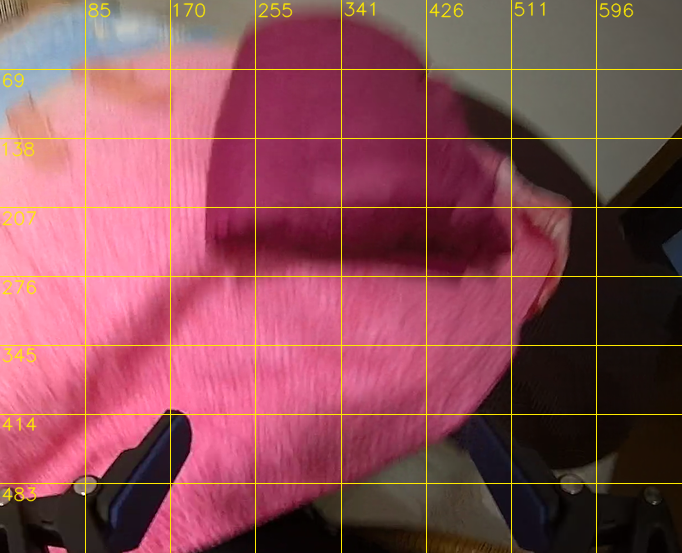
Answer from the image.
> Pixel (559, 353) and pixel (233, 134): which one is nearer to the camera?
Pixel (233, 134)
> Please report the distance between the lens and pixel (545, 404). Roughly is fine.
Around 28 cm
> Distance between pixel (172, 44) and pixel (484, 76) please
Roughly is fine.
Around 79 cm
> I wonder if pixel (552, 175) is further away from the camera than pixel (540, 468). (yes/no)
Yes
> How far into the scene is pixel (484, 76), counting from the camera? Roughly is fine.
Around 79 cm
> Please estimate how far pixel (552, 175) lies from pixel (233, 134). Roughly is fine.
Around 53 cm
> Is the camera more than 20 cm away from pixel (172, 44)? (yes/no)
Yes
